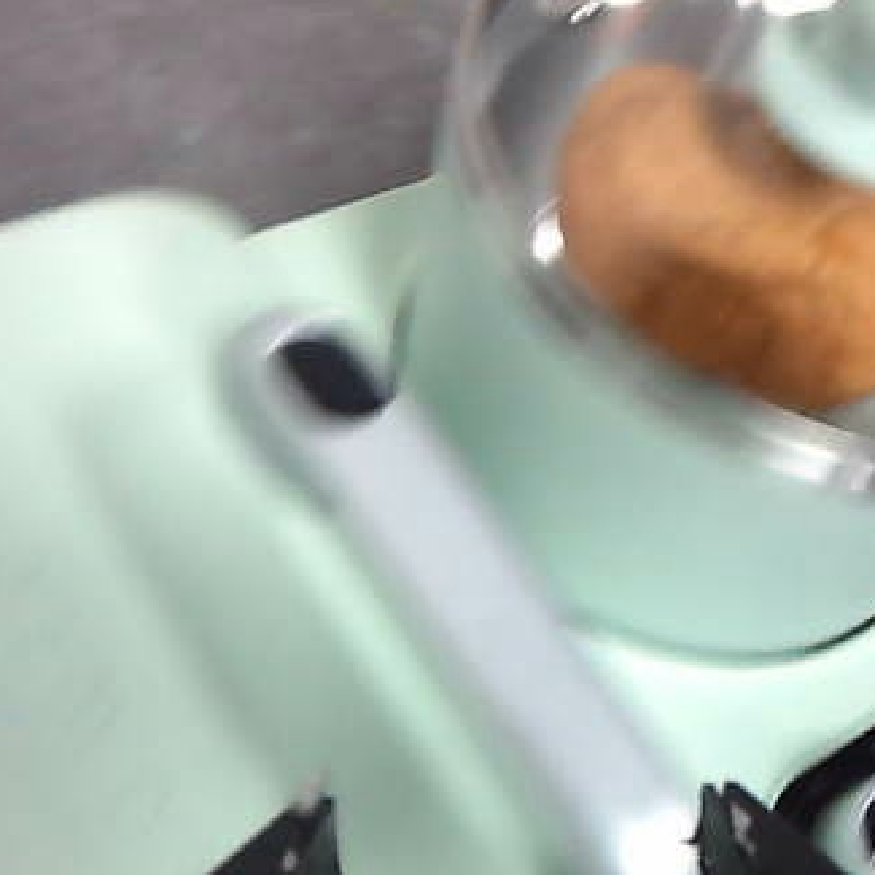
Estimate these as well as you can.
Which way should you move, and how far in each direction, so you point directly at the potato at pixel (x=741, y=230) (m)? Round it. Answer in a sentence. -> You'd go 0.04 m right and 0.04 m up.
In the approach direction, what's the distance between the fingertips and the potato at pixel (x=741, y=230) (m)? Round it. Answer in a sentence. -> That'd be 0.16 m.
